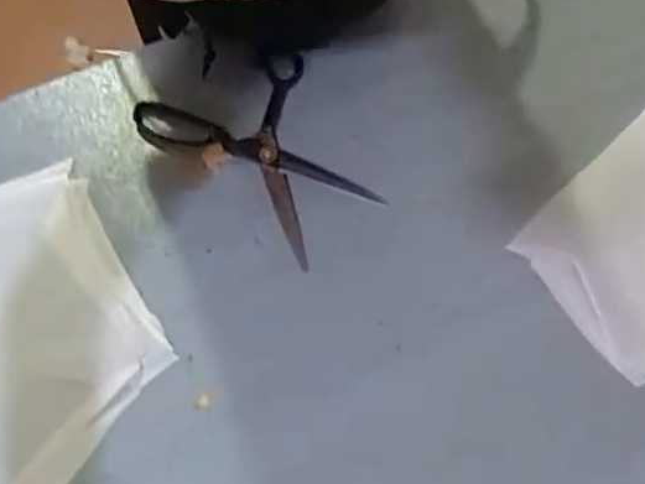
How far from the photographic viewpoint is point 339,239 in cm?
65.3

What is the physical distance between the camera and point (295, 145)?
713 mm

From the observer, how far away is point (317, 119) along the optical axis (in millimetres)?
735

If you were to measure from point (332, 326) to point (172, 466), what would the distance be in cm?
17.0

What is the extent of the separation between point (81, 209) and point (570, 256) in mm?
441

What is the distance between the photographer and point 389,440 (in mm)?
576

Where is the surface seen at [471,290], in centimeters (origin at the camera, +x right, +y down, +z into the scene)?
(13.2, 4.3, 64.6)

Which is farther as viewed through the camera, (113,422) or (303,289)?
(303,289)

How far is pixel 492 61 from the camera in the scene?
779mm

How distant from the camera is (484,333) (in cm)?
62.6

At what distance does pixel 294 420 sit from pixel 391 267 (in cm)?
16.2

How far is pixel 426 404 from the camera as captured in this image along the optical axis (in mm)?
592

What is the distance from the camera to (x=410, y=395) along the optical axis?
0.59 metres

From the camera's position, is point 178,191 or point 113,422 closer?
point 113,422

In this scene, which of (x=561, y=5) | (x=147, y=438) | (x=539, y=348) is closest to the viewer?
(x=147, y=438)

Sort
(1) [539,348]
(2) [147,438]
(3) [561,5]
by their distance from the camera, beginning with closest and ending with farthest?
(2) [147,438]
(1) [539,348]
(3) [561,5]

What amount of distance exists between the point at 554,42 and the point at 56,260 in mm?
537

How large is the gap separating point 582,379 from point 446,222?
18.2 centimetres

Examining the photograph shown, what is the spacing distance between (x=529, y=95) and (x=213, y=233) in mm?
352

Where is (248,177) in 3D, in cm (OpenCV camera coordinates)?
(-6.8, -5.9, 67.8)

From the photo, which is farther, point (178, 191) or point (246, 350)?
point (178, 191)

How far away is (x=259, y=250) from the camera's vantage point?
25.39 inches

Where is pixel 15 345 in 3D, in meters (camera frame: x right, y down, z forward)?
(-0.243, 0.082, 0.581)
